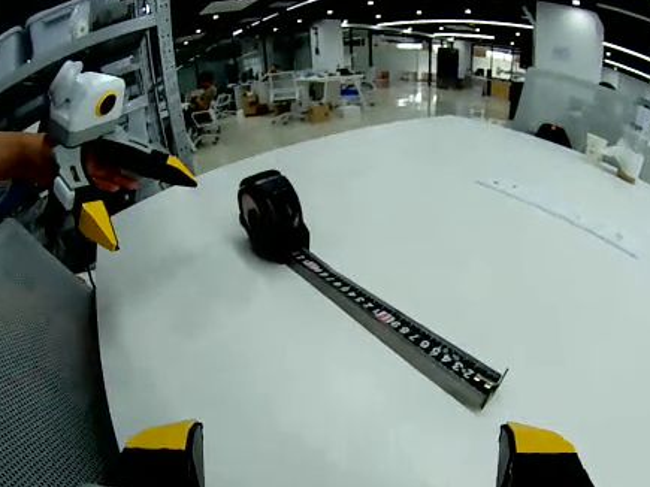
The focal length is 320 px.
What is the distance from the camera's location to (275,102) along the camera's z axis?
4.73 m

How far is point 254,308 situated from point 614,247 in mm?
470

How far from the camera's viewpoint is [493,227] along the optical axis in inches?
14.03

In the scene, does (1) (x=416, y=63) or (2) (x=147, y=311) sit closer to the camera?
(2) (x=147, y=311)

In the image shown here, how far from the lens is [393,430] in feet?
0.55

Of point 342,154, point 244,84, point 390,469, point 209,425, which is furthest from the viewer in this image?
point 244,84

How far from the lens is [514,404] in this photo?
0.17m

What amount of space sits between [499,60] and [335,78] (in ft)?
10.07

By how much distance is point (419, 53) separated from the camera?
5.02 meters

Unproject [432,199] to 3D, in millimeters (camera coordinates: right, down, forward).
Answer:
(152, -65, 432)

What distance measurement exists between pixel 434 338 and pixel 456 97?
5.58 m

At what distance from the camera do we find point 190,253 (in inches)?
14.61

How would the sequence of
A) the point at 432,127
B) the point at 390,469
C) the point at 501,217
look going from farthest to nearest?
the point at 432,127 → the point at 501,217 → the point at 390,469

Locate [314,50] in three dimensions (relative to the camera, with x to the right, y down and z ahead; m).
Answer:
(-0.281, -3.794, 5.356)

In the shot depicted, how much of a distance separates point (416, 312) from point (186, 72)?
256.75 inches

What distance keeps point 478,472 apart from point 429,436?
1.58 inches

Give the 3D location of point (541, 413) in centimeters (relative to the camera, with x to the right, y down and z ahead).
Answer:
(14.6, 11.3, 15.4)

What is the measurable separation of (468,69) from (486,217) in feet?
19.92

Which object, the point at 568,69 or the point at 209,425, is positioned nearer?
the point at 209,425

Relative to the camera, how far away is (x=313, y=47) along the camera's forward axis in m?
5.36

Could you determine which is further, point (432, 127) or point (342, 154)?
point (432, 127)

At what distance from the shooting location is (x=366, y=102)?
4694 mm

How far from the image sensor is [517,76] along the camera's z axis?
4.21 m
